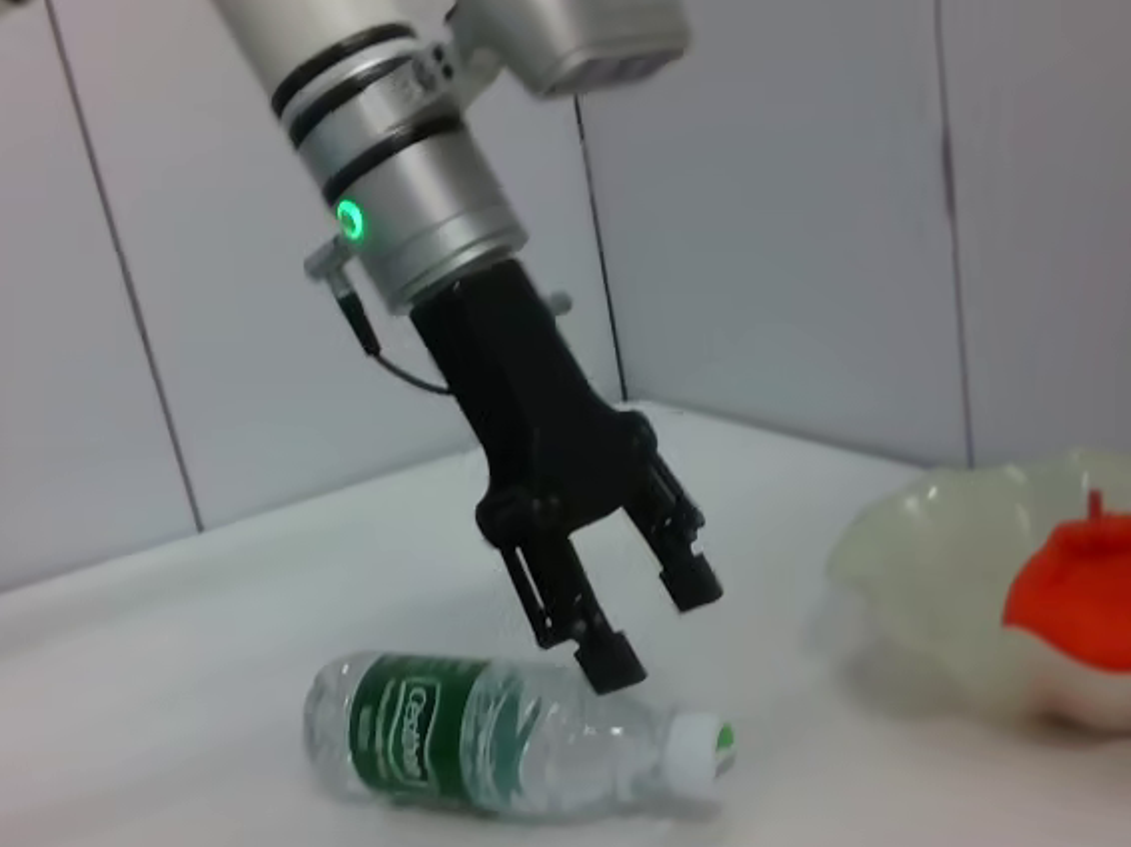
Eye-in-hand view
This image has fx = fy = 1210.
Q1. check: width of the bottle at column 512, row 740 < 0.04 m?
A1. nope

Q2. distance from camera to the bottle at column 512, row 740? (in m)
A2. 0.468 m

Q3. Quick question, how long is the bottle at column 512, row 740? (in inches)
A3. 7.1 in

